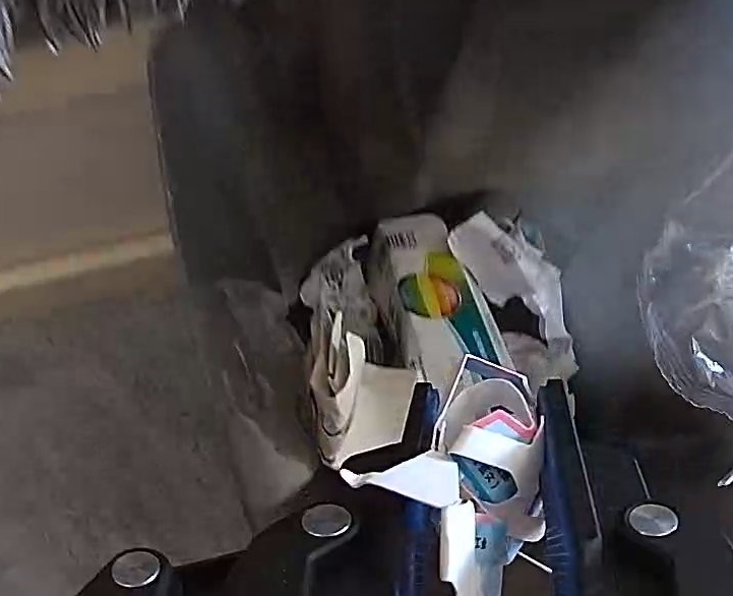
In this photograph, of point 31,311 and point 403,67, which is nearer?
point 403,67

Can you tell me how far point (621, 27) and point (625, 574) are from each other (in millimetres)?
200

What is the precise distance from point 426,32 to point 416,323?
134 mm

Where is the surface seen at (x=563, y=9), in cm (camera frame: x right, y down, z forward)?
(6.7, -10.3, 19.8)

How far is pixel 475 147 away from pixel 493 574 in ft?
0.764

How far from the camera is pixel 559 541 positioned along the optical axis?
0.078 metres

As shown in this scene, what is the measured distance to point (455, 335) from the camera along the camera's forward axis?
0.283 metres

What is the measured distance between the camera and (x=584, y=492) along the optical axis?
84 millimetres

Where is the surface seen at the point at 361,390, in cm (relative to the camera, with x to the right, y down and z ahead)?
(-0.3, 3.7, 25.1)

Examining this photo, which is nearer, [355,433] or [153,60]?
[153,60]

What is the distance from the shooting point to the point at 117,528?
0.328 metres

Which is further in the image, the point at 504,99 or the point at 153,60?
the point at 504,99

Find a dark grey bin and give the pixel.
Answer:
(286,119)

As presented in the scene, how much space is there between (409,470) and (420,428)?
0.013 m

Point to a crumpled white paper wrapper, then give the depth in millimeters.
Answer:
(479, 463), 102 millimeters

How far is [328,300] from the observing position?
32.7 cm

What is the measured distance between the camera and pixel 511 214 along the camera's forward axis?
1.134 feet

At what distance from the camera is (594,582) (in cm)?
7.0

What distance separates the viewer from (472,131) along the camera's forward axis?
0.282 metres
